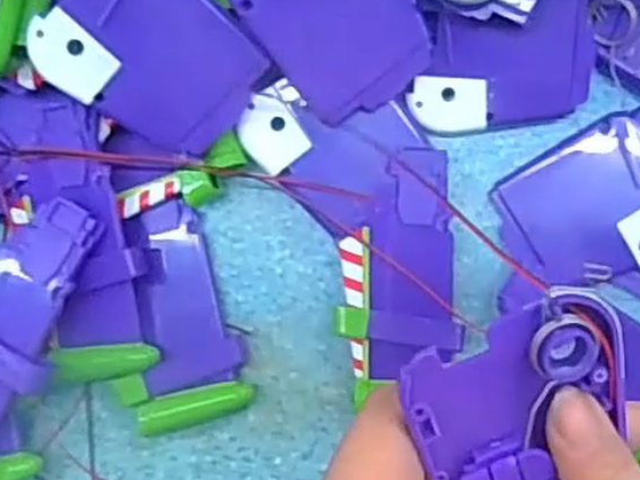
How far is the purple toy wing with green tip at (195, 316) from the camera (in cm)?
28.4
